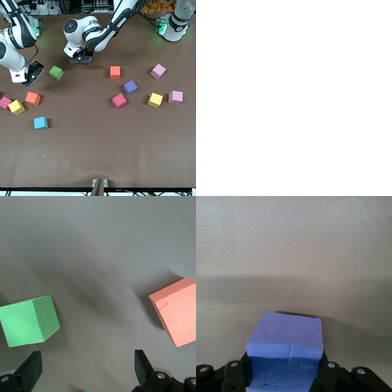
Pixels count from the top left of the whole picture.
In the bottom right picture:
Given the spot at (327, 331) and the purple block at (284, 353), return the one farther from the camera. The spot at (327, 331).
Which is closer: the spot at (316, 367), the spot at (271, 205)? The spot at (316, 367).
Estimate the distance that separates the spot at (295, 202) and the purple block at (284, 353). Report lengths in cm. 13.9 cm.
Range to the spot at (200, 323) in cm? 20.5 cm.
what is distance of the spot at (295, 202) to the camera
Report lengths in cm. 15.3 cm.
